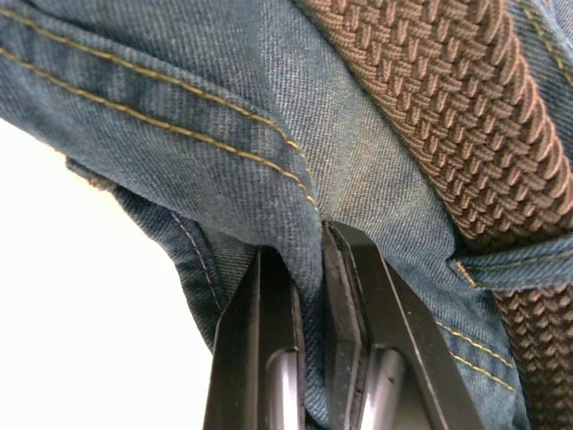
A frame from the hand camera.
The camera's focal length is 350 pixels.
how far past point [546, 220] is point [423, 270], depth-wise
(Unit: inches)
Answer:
Approximately 0.8 inches.
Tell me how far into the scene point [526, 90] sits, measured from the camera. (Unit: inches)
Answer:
Approximately 3.0 inches.
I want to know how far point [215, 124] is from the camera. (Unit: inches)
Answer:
Approximately 2.5 inches.
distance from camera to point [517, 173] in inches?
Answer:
Approximately 3.3 inches.
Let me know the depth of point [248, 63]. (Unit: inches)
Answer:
Approximately 2.7 inches.
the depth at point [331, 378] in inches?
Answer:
Approximately 2.6 inches.
